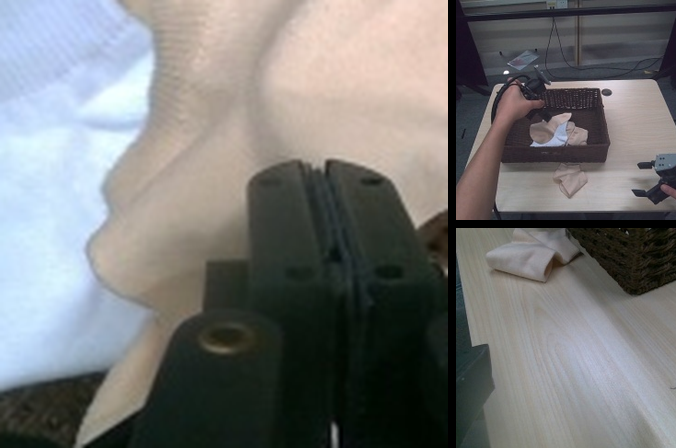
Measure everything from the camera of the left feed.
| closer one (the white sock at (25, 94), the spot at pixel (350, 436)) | the spot at pixel (350, 436) |
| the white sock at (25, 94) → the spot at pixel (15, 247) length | 53 mm |
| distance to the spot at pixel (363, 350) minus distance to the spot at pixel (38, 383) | -191 mm |
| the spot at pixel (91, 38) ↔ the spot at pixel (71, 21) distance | 9 mm |
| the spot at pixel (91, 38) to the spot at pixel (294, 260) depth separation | 164 mm |
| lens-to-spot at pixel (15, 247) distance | 252 mm |
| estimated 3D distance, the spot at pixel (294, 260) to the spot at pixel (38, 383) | 209 mm |
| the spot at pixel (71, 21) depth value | 243 mm |
